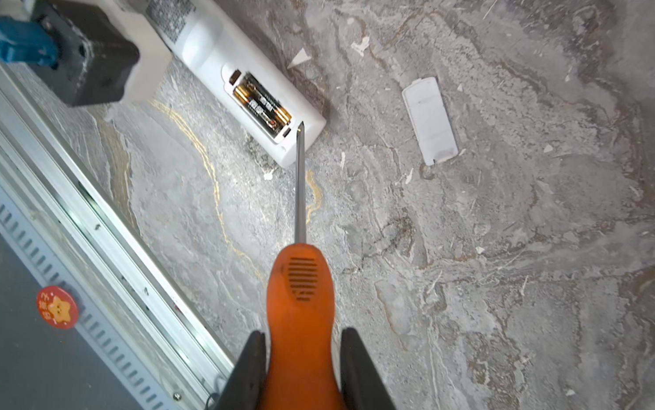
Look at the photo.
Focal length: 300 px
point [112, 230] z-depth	28.0 cm
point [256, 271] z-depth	27.9 cm
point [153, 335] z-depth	30.9 cm
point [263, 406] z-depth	7.5 cm
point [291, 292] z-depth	9.1 cm
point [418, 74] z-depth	22.3 cm
